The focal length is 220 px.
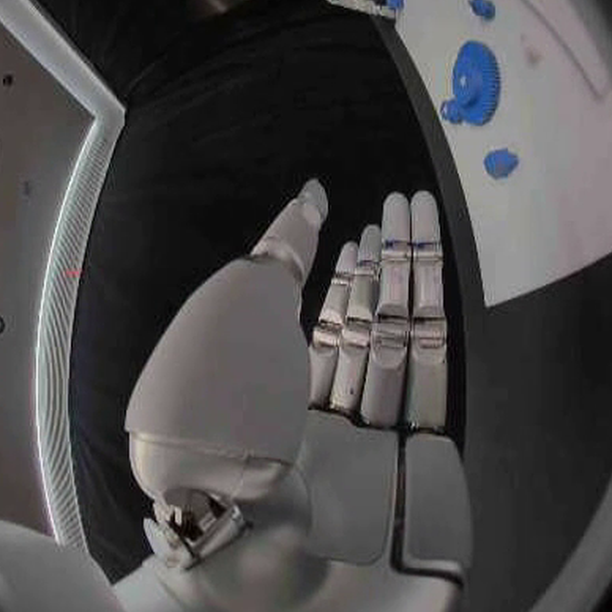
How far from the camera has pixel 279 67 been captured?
2.776 feet

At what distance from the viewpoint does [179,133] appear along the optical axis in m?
0.888

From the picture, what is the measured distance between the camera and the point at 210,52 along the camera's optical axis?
3.202 ft

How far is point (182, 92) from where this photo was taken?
968mm

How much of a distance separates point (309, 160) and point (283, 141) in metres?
0.157

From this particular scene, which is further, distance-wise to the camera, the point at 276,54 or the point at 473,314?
the point at 276,54

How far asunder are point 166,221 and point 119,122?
125.6 cm

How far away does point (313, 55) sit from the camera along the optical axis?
2.713 feet

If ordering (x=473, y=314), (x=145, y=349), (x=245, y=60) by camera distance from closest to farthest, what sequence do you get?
(x=473, y=314)
(x=145, y=349)
(x=245, y=60)

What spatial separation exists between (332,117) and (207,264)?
2.218 feet

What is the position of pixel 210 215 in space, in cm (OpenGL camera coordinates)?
(-37.1, 28.3, -75.8)

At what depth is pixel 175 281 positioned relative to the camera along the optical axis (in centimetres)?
73.5

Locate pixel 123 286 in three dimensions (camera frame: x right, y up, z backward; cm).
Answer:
(-84.3, 5.7, -77.2)

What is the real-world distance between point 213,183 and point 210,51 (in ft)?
3.462

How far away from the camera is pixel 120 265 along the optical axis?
796mm

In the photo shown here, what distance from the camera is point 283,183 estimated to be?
2.350 ft

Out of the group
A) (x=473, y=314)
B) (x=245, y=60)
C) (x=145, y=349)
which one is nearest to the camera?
(x=473, y=314)

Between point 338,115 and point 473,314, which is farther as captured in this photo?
point 338,115

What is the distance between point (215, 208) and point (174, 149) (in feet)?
1.639

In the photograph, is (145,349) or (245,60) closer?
(145,349)

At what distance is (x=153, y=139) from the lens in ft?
3.048

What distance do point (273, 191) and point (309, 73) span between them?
0.596 meters

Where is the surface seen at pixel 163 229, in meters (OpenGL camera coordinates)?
(-0.625, 0.263, -0.787)
